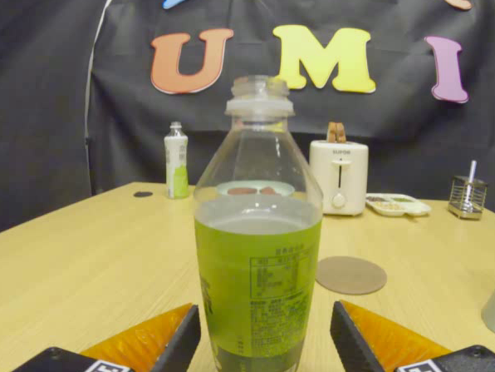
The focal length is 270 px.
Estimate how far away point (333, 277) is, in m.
0.294
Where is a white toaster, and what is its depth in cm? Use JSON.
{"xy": [337, 159], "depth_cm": 51.1}
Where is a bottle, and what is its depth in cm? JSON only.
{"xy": [256, 190], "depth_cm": 9.6}
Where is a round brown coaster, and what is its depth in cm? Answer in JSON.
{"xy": [348, 275], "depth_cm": 29.8}
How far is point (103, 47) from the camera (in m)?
0.716
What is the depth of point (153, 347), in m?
0.090
